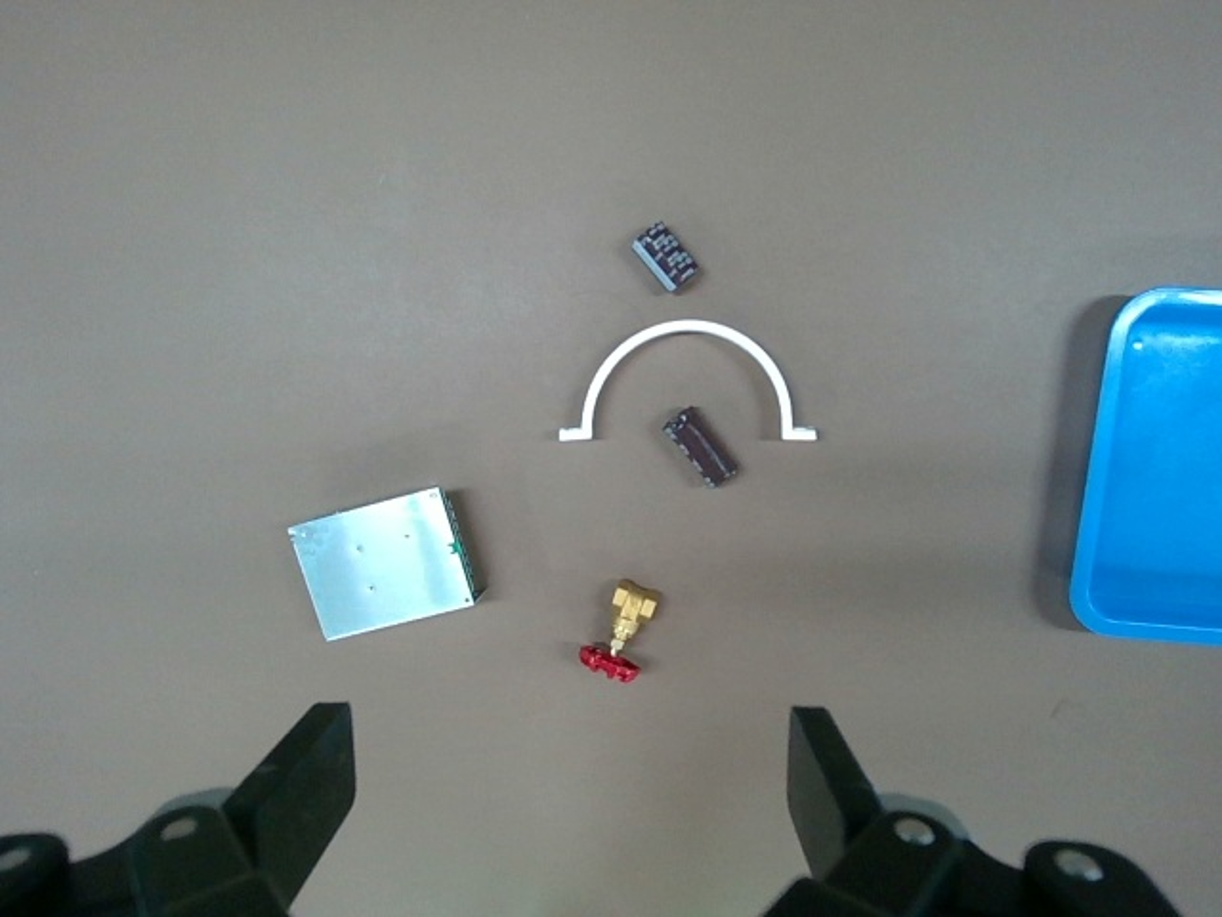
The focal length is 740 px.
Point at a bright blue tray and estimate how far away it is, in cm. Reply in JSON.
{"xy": [1148, 562], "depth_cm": 58.3}
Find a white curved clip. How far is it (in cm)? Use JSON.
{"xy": [690, 325], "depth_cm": 56.3}
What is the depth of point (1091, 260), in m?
0.557
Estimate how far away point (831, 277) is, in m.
0.570
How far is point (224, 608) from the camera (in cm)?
63.9
